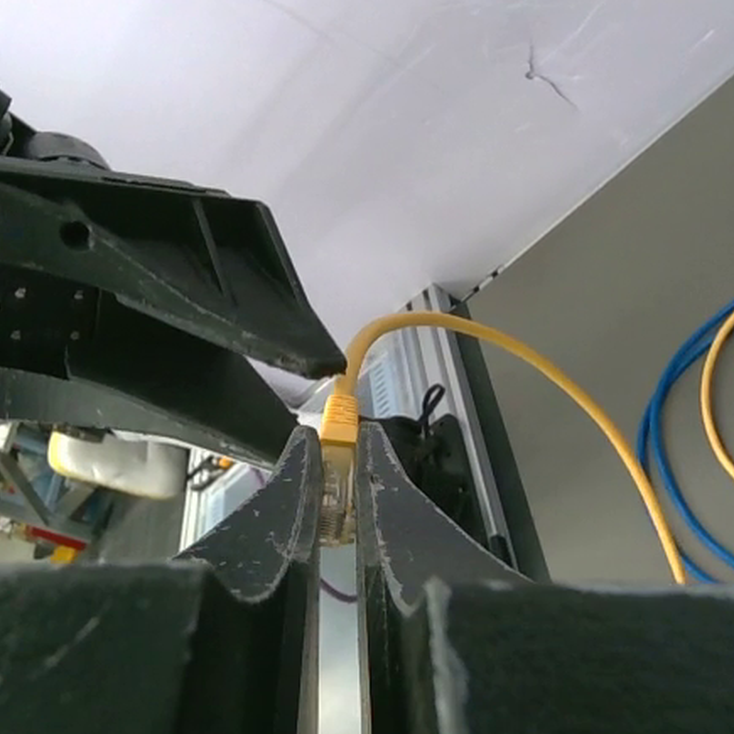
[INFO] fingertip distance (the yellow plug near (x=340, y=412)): 0.6 cm.
